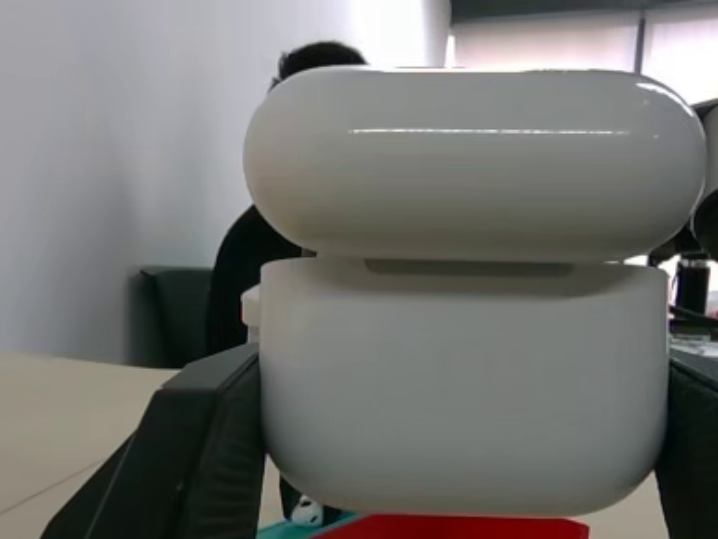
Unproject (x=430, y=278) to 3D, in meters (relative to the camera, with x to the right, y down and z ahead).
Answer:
(0.008, 0.001, 0.087)

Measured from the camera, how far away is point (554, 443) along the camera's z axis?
0.271 ft

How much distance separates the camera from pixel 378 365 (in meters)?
0.09

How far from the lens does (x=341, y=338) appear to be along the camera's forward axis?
8.7 cm

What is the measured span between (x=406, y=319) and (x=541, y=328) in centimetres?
1.6

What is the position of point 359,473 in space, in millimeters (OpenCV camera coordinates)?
(0, 24, 86)

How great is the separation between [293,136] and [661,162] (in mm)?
39

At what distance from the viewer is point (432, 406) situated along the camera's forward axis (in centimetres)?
8.5

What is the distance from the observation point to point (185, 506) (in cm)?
6.5

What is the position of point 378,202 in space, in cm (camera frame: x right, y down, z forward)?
(0.2, -0.7, 7.9)

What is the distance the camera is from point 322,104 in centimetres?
8.0

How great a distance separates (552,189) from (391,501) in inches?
1.62

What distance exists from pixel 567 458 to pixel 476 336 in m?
0.02

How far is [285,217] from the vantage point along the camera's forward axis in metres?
0.08

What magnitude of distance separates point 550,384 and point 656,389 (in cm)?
1.3

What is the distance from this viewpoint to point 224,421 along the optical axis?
7.7 cm

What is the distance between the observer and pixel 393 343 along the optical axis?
86mm
